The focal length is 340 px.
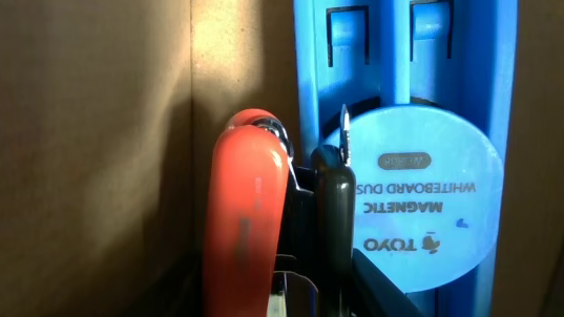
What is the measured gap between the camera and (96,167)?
0.068m

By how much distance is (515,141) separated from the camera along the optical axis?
11.0 cm

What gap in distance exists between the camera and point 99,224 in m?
0.071

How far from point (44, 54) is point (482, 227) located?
0.342 ft

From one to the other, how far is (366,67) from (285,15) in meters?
0.031

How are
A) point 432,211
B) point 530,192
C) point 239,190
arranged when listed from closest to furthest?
1. point 239,190
2. point 432,211
3. point 530,192

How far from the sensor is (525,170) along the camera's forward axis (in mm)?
112

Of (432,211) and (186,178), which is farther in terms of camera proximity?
(186,178)

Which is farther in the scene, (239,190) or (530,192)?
(530,192)

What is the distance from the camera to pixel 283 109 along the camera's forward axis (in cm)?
11.3

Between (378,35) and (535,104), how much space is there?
0.057 meters

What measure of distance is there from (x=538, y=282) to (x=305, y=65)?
0.113 meters

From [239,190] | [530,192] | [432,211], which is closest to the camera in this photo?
[239,190]

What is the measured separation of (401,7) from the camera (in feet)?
0.274

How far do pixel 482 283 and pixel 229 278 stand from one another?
0.072 metres

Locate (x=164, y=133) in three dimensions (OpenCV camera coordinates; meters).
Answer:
(-0.034, -0.007, 0.097)

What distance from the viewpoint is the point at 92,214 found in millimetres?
68

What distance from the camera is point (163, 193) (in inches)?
3.94

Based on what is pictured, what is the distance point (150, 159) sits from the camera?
0.298ft

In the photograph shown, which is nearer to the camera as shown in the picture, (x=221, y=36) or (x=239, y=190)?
(x=239, y=190)

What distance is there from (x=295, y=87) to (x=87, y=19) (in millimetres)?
64

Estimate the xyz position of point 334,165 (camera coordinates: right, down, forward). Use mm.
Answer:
(11, 1, 76)

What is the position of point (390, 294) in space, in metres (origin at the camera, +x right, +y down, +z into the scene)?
(0.021, 0.027, 0.069)
